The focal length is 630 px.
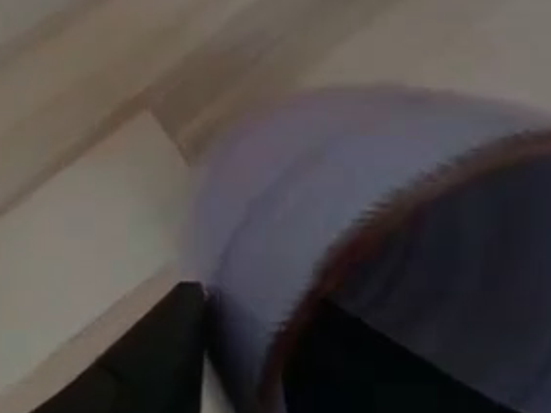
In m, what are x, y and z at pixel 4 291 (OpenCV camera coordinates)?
(-0.081, 0.026, 0.180)

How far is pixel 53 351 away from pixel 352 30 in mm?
134

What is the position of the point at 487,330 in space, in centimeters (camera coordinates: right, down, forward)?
(4.5, 2.7, 14.3)

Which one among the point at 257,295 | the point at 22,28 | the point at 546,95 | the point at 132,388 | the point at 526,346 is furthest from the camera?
the point at 546,95

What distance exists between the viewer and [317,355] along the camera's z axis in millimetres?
84

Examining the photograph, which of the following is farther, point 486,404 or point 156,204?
point 156,204

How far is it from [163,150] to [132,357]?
0.374ft

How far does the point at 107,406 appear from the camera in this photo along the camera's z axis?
63 millimetres

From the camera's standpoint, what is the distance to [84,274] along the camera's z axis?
0.609 ft

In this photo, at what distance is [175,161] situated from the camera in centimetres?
18.4

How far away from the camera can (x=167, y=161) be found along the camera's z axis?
183mm

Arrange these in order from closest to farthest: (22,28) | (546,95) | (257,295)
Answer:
(257,295) < (22,28) < (546,95)

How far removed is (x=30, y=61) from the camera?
163 mm

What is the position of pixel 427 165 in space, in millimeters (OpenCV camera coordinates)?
(20, -5, 88)

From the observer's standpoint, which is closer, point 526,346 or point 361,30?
point 526,346

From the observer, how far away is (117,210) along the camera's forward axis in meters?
0.183

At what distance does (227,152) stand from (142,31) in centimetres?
4.1

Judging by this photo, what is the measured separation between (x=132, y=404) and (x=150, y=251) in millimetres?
128

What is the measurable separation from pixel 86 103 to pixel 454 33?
11.2 cm

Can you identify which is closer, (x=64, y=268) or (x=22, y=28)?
(x=22, y=28)

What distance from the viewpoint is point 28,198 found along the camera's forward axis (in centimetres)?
17.4

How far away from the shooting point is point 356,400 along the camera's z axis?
0.073 metres

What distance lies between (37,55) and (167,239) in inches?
2.58
